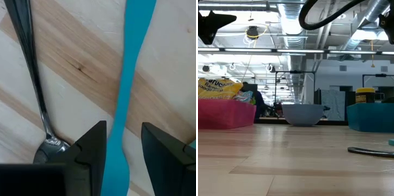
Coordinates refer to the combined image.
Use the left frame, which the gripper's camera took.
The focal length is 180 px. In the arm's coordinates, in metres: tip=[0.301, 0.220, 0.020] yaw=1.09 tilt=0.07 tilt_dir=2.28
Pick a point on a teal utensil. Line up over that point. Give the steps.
Teal utensil: pixel (124, 92)
Going straight down, the gripper lands at: (121, 111)
Error right in the image ≈ 0.002 m
Error up in the image ≈ 0.015 m
Image right, in the arm's axes = (cos(yaw), sin(yaw)) = (cos(1.09), sin(1.09)) = (0.462, 0.887)
Image up, in the arm's axes = (-sin(yaw), cos(yaw)) = (-0.887, 0.462)
Move = error right · image right + error up · image up = 0.002 · (0.462, 0.887) + 0.015 · (-0.887, 0.462) = (-0.012, 0.009) m
Goal = tip + move = (0.301, 0.220) + (-0.012, 0.009) = (0.289, 0.229) m
Length of the move = √((-0.012)² + 0.009²) = 0.015 m
Lined up before moving (within 0.02 m)? 0.015 < 0.02, so yes
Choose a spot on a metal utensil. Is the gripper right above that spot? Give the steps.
Metal utensil: pixel (32, 71)
Going straight down, the gripper lands at: (121, 111)
Error right in the image ≈ -0.064 m
Error up in the image ≈ 0.032 m
Image right, in the arm's axes = (cos(yaw), sin(yaw)) = (cos(1.09), sin(1.09)) = (0.462, 0.887)
Image up, in the arm's axes = (-sin(yaw), cos(yaw)) = (-0.887, 0.462)
Move = error right · image right + error up · image up = -0.064 · (0.462, 0.887) + 0.032 · (-0.887, 0.462) = (-0.058, -0.042) m
Goal = tip + move = (0.301, 0.220) + (-0.058, -0.042) = (0.243, 0.178) m
Length of the move = √((-0.058)² + (-0.042)²) = 0.072 m
Lined up (within 0.02 m)? 0.072 ≥ 0.02, so no
